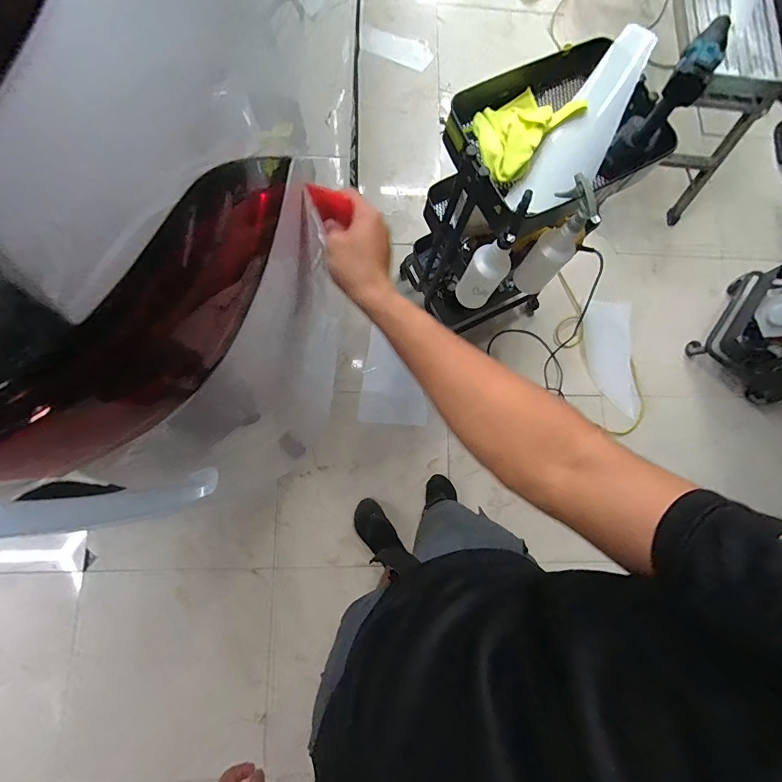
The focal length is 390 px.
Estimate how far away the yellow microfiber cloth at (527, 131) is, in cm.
83.4
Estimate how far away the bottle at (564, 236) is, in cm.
85.7
